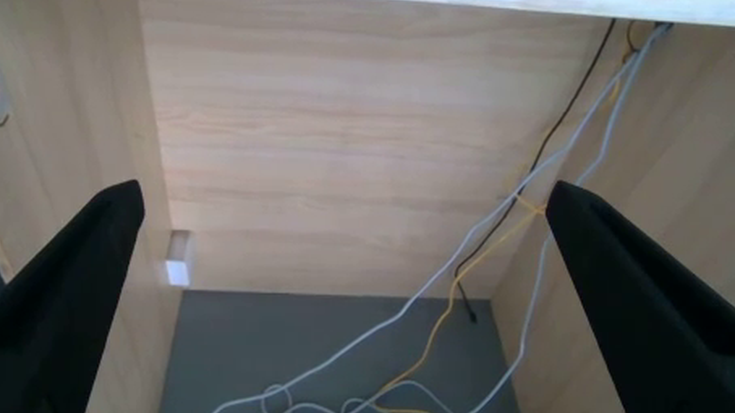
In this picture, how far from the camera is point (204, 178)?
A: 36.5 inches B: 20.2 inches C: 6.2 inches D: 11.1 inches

A

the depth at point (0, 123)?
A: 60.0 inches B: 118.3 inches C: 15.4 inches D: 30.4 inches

C

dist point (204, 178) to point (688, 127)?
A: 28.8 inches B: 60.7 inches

A

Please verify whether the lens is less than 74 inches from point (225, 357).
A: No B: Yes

B

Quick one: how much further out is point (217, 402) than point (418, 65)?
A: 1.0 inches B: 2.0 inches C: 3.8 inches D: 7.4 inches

D

